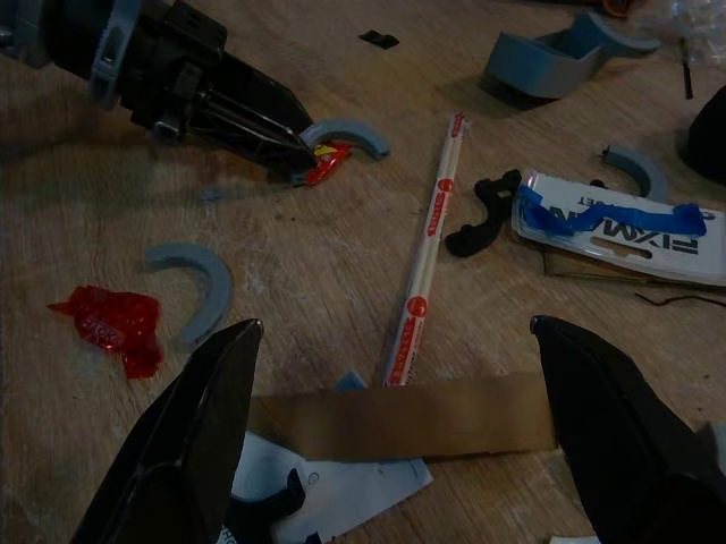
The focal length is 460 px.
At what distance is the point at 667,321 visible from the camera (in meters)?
0.213

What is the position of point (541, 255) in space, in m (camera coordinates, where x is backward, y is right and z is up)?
(-0.241, 0.094, 0.006)

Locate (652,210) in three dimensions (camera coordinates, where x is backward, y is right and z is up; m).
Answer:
(-0.238, 0.152, 0.030)

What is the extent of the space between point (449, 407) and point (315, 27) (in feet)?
1.099

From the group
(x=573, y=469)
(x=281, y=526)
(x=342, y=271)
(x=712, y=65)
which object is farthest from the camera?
(x=712, y=65)

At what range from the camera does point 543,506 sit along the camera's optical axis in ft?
0.543

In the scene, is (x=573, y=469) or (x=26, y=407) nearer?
(x=573, y=469)

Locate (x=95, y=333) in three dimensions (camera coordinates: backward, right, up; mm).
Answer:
(-199, -116, -29)

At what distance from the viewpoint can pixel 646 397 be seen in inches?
2.94

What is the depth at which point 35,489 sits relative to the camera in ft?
0.541

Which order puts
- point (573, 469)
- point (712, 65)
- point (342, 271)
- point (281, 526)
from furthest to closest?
point (712, 65), point (342, 271), point (281, 526), point (573, 469)

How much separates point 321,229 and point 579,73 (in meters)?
0.206

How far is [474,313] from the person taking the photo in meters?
0.217

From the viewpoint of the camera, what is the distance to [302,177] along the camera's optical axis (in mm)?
267

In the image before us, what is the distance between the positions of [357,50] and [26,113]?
0.237m

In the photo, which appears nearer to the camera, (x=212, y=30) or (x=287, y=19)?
(x=212, y=30)

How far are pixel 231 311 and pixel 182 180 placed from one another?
3.91 inches

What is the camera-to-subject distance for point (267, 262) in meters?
0.232

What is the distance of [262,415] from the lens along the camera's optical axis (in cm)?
18.3

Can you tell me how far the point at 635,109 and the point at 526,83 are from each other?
0.298ft

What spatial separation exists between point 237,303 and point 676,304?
21.0cm

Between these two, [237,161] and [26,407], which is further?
[237,161]

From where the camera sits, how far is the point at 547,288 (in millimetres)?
227
